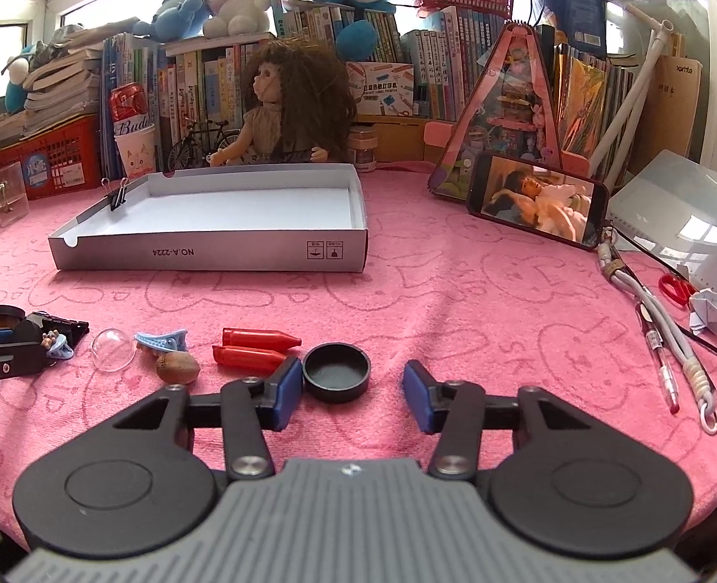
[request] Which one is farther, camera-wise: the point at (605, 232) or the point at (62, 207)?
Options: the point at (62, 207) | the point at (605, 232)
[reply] the point at (62, 207)
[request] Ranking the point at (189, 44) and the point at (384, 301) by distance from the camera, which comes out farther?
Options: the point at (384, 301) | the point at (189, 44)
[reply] the point at (189, 44)
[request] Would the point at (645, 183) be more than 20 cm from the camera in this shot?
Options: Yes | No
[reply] Yes
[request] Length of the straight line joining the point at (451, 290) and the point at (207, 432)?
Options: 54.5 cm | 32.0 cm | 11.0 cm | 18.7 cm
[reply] 18.7 cm
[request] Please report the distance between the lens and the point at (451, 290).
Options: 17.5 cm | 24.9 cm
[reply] 24.9 cm
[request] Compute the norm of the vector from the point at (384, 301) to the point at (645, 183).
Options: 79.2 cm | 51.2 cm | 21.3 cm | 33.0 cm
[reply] 51.2 cm
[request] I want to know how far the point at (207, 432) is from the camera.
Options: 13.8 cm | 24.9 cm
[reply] 13.8 cm
